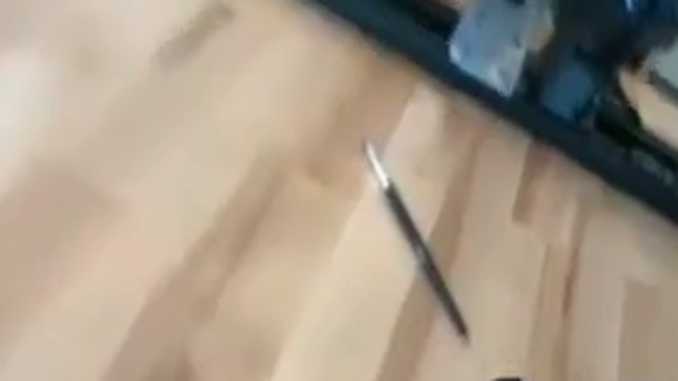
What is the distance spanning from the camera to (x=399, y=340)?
0.392 meters

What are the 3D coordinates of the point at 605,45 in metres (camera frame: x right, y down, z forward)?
(0.173, -0.096, 0.513)

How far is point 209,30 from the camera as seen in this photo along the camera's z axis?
0.500m

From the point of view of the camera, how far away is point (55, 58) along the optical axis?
1.430ft

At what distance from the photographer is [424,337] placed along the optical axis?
0.399m

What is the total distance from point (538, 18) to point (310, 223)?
1.034 feet

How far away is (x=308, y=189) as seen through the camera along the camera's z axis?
441 millimetres

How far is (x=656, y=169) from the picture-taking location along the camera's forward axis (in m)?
0.558

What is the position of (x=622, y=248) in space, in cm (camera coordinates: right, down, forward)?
(19.1, 3.8, 51.8)

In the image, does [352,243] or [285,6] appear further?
[285,6]

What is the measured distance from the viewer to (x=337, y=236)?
0.426 meters

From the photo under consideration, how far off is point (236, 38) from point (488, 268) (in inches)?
7.93

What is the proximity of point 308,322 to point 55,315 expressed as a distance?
10.4 centimetres

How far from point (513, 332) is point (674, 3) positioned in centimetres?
22.2

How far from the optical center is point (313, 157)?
460 millimetres

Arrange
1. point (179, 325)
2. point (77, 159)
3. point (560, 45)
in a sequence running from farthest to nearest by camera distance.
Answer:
point (560, 45) → point (77, 159) → point (179, 325)

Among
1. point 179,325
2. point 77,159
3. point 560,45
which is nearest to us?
point 179,325

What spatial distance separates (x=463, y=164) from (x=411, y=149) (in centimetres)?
3.6

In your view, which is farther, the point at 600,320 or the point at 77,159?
the point at 600,320

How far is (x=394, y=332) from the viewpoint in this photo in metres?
0.395

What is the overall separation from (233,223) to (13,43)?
0.447 feet

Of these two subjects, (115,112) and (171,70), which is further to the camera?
(171,70)

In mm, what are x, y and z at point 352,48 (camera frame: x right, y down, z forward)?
(12, -92, 548)
